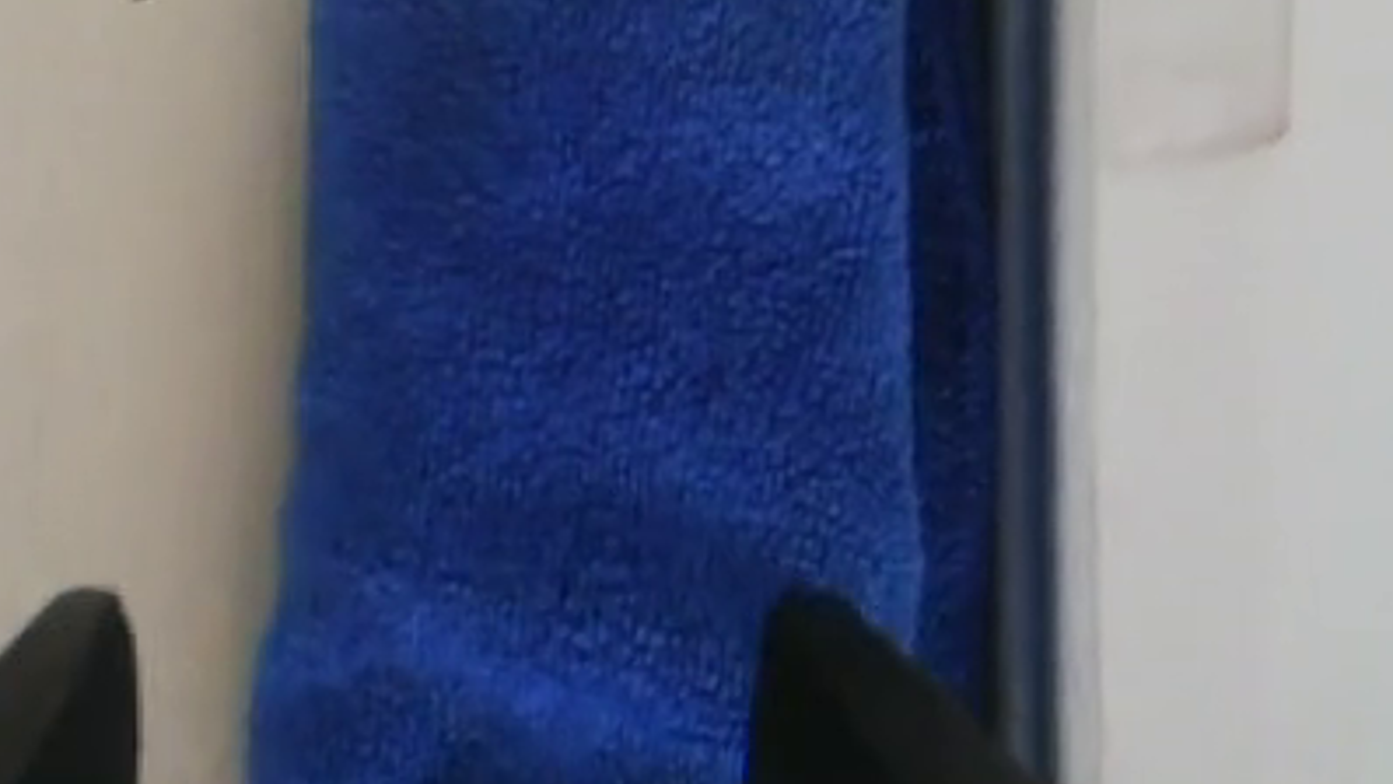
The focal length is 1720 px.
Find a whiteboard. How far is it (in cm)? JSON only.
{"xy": [1349, 365], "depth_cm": 21.4}
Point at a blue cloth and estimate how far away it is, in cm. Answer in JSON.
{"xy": [572, 257], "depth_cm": 16.5}
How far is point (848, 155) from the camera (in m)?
0.169
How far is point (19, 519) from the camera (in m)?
0.194
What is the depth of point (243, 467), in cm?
19.8
